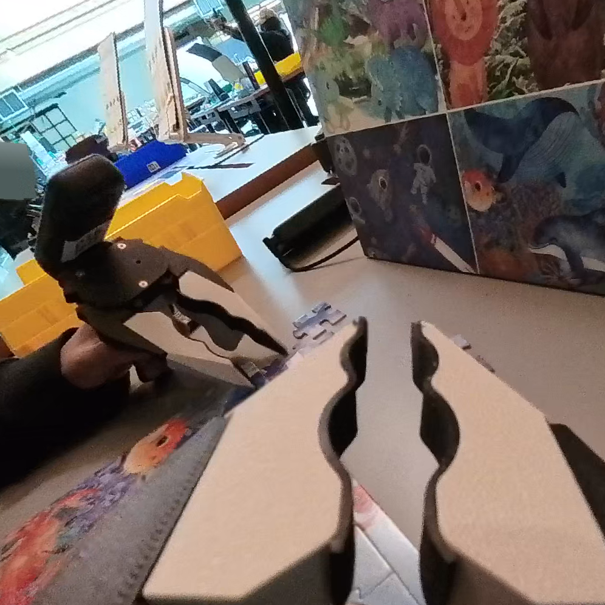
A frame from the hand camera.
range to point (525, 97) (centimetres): 25.5
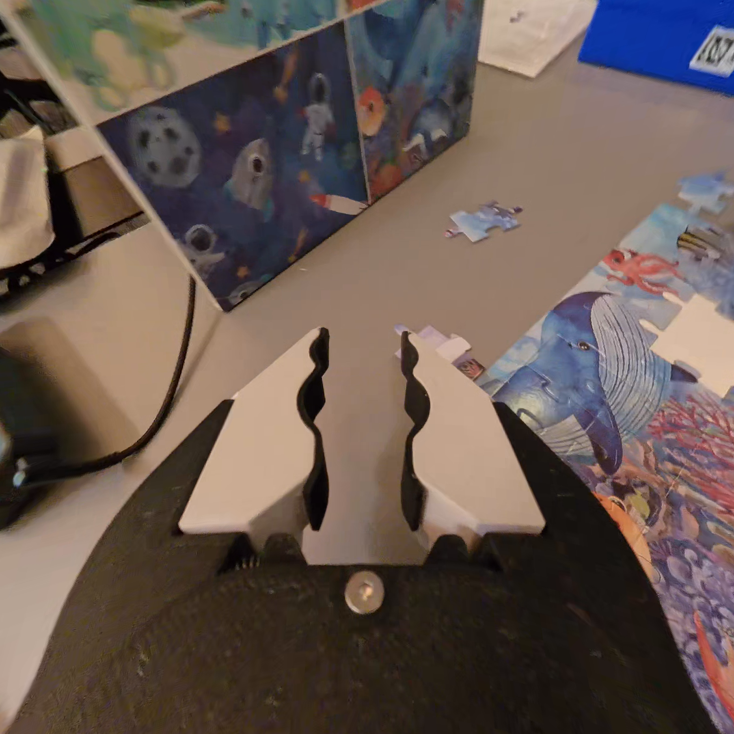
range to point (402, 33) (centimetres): 21.8
